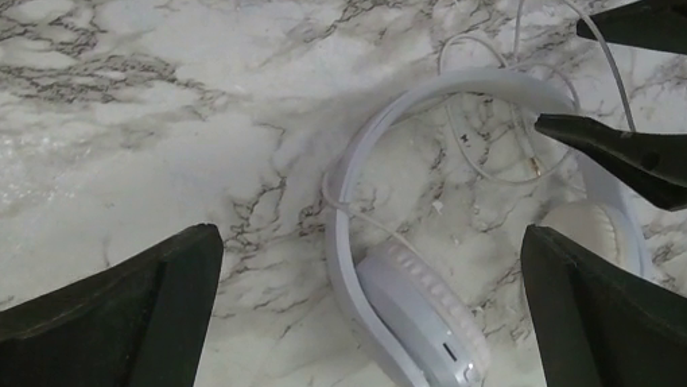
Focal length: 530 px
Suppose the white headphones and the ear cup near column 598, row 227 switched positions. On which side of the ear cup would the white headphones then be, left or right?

right

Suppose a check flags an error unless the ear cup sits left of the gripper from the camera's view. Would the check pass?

no

